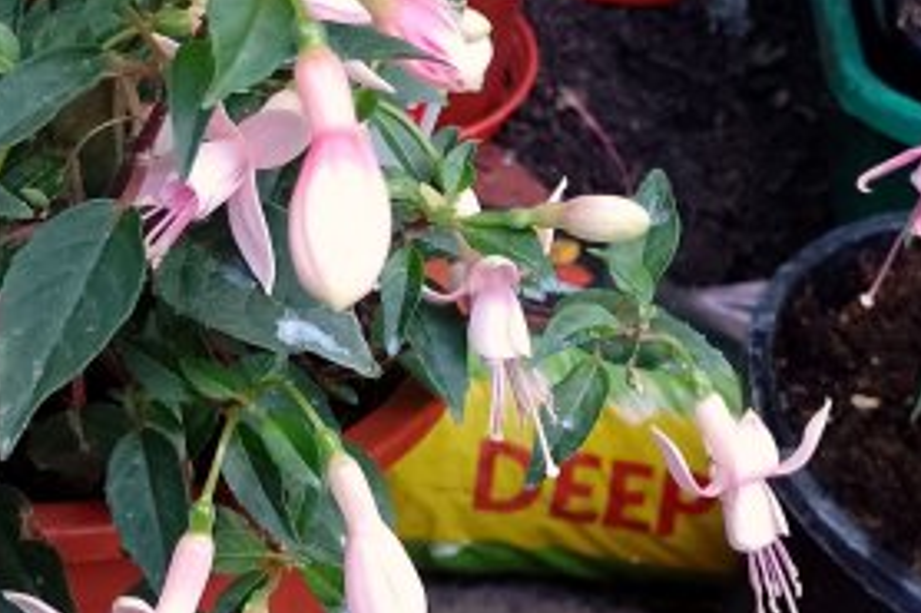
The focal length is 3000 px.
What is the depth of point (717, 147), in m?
1.150
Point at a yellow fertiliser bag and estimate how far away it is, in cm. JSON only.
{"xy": [561, 508], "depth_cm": 99.7}
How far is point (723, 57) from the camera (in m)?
1.196
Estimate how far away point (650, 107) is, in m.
1.160
